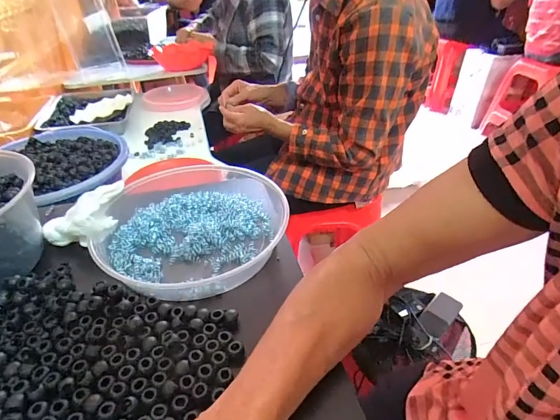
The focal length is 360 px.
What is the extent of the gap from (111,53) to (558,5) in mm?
2192

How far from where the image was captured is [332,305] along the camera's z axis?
0.296 m

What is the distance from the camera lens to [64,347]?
0.300 metres

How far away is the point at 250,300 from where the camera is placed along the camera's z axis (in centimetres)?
37.6

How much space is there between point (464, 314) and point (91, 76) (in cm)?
146.8

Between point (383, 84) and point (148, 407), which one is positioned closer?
point (148, 407)

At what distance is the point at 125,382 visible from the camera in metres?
0.276

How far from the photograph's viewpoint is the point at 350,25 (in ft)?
2.258

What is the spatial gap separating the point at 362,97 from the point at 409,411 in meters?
0.565

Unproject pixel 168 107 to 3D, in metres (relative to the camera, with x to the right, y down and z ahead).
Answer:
(-0.359, -0.328, 1.121)

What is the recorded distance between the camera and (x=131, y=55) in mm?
1614

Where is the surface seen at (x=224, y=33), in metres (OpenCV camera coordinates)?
(-0.244, -0.768, 1.543)

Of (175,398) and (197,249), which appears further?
(197,249)

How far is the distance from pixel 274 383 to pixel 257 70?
1421mm

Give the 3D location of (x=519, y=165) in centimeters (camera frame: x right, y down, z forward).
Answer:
(14.9, -2.8, 24.1)

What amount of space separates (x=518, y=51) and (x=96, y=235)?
2728 mm

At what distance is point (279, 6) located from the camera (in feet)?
4.224

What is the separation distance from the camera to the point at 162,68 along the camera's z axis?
4.189ft

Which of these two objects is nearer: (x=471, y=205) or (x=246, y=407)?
(x=246, y=407)

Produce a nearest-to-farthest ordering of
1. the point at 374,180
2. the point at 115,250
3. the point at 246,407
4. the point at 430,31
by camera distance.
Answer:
the point at 246,407 → the point at 115,250 → the point at 430,31 → the point at 374,180

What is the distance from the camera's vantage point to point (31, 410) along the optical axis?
0.256 metres

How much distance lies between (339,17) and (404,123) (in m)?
0.292

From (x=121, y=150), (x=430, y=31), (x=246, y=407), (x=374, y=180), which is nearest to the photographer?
(x=246, y=407)
